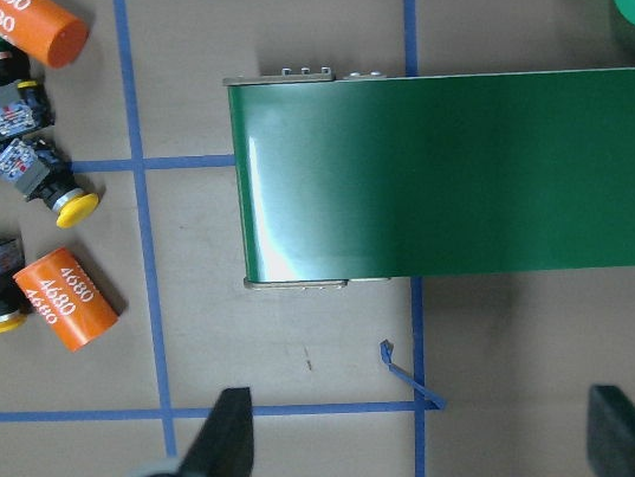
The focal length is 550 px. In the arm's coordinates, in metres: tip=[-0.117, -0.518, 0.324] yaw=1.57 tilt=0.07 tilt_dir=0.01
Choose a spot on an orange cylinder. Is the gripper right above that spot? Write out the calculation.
Orange cylinder: pixel (34, 24)
Spot straight below the gripper: (396, 211)
Gap right in the image ≈ -0.273 m
Gap up in the image ≈ 0.143 m
Image right, in the arm's axes = (cos(yaw), sin(yaw)) = (cos(1.57), sin(1.57)) = (0.001, 1.000)
Image up, in the arm's axes = (-sin(yaw), cos(yaw)) = (-1.000, 0.001)
Move = gap right × image right + gap up × image up = -0.273 × (0.001, 1.000) + 0.143 × (-1.000, 0.001) = (-0.143, -0.273) m
New position = tip + move = (-0.117, -0.518) + (-0.143, -0.273) = (-0.260, -0.791) m
Distance to move = √((-0.143)² + (-0.273)²) = 0.308 m
Lined up (within 0.02 m)? 0.308 ≥ 0.02, so no
